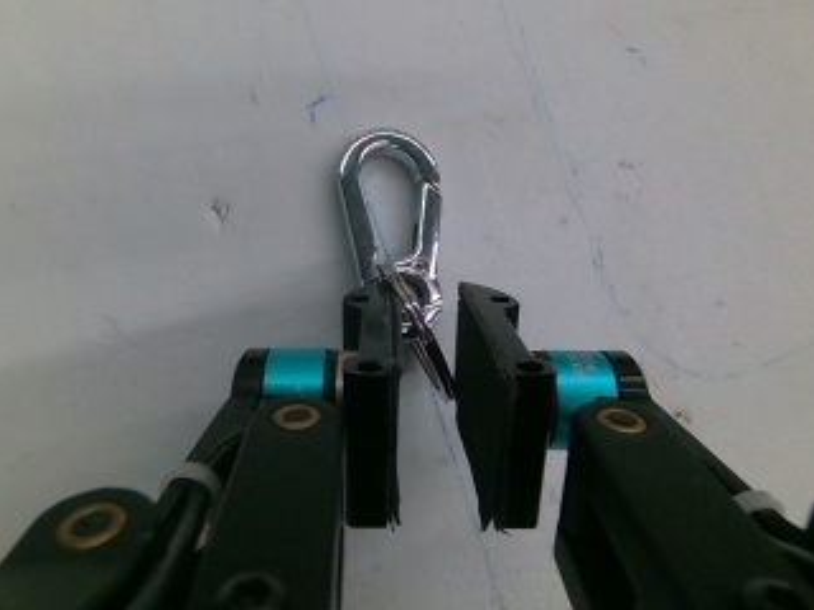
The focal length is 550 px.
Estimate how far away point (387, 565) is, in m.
0.117
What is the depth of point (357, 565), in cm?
11.5
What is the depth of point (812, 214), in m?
0.162
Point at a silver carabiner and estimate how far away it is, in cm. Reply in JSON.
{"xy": [410, 275], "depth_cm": 11.0}
